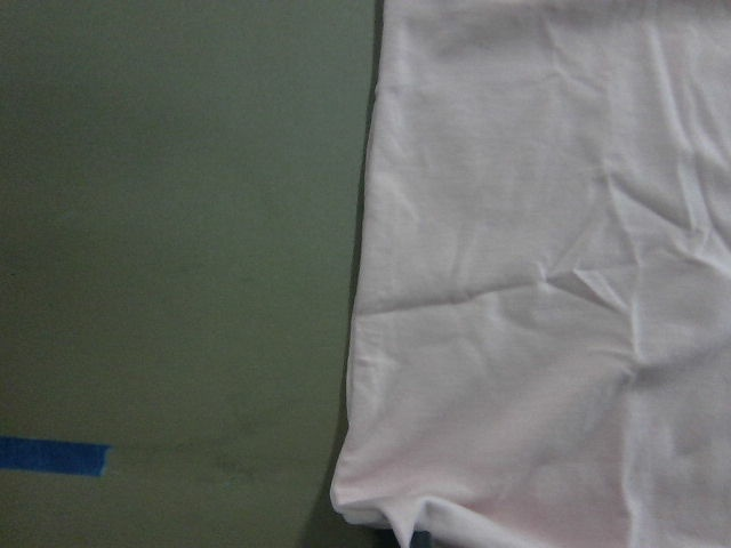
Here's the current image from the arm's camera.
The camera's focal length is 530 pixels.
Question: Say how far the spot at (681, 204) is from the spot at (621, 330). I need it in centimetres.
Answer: 5.5 centimetres

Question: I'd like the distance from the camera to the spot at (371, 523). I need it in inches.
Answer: 6.8 inches

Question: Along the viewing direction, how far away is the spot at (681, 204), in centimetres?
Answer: 20.3 centimetres

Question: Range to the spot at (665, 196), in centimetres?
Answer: 20.3 centimetres

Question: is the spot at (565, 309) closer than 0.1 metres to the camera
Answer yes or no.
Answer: No

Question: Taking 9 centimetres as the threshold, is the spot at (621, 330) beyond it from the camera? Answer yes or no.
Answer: Yes

